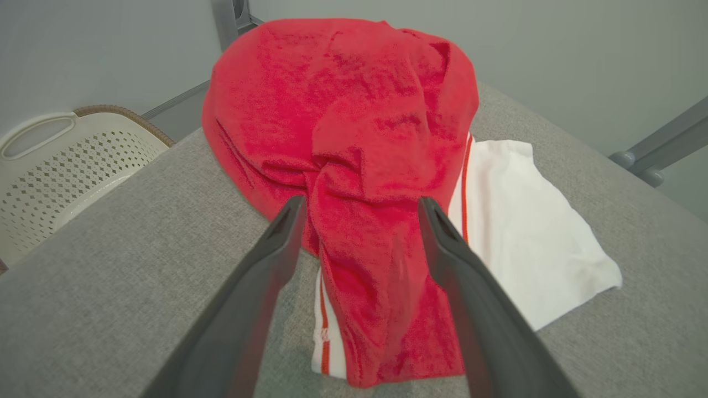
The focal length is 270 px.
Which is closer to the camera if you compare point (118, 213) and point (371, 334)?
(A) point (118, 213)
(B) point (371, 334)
B
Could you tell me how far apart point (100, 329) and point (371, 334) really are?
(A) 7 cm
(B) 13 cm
B
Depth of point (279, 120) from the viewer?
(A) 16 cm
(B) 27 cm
A
